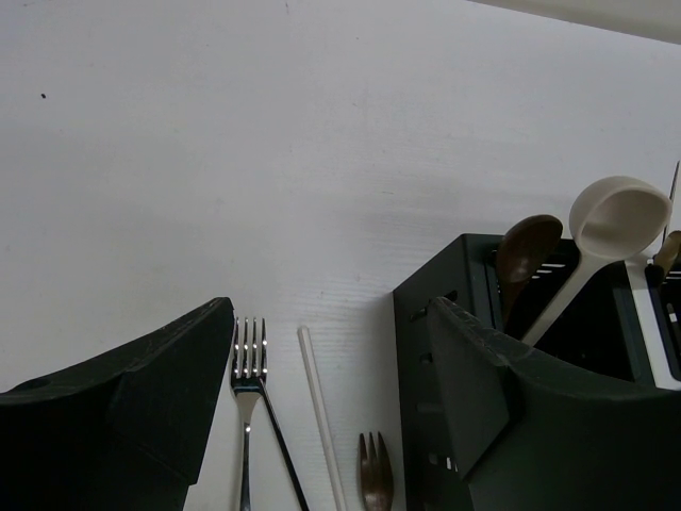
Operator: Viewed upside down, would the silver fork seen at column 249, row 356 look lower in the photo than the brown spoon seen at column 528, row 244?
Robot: no
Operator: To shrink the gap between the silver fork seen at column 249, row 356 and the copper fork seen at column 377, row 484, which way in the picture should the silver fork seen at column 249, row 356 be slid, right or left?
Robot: right
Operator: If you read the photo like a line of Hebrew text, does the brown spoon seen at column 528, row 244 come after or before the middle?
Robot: before
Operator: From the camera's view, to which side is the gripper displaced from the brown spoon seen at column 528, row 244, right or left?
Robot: left
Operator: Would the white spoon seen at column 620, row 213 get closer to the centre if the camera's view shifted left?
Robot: no
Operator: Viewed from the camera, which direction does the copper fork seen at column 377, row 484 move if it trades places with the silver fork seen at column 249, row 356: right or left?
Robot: left
